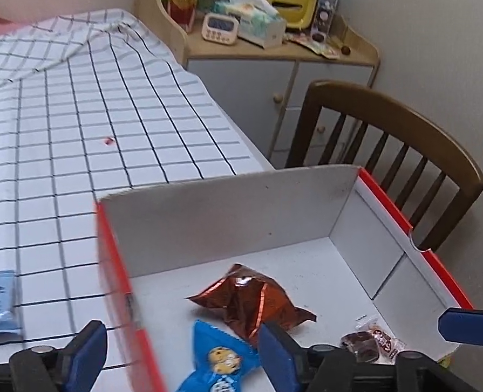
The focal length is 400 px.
Question: What depth does the camera see the shiny brown snack bag seen at (249, 305) at?
Answer: 0.337 metres from the camera.

Question: Ranking the little cabinet seen at (273, 78) and the dark treat seen at (371, 339) by distance from the camera, which comes out farther?
Answer: It's the little cabinet.

Question: Roughly how far is the shiny brown snack bag seen at (249, 305) from the little cabinet seen at (273, 78) in the actual scene?
Answer: Estimated: 0.723 metres.

Question: Which is more close to camera, the box seen at (128, 298) or the brown wooden chair seen at (416, 129)?
Answer: The box sits closer.

